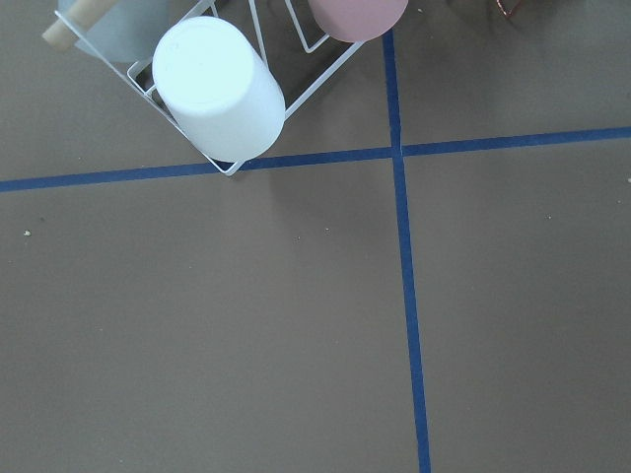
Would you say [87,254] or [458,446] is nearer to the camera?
[458,446]

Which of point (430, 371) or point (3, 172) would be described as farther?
point (3, 172)

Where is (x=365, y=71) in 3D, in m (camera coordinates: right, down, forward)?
(0.045, -0.152, 0.414)

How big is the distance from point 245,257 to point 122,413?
0.176 meters

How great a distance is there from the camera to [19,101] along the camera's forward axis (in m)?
0.431

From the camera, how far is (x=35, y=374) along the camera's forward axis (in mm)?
414

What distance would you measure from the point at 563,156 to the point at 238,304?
31.4cm

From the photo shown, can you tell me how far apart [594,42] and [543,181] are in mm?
133

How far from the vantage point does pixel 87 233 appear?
1.377 ft

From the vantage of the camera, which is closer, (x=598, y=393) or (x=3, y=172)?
(x=598, y=393)

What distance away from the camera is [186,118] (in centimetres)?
26.4

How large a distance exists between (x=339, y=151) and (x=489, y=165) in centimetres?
13.2

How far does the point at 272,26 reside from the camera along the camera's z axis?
0.420m

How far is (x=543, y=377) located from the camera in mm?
390

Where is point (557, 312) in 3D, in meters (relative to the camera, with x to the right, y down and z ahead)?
(0.207, 0.063, 0.392)

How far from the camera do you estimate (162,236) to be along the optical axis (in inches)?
16.36

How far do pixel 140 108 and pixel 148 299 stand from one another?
0.175 m

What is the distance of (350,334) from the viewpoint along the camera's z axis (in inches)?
15.79

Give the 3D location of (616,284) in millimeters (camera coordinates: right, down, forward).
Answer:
(257, 39, 391)

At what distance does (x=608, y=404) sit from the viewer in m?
0.385

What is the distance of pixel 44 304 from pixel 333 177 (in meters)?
0.287
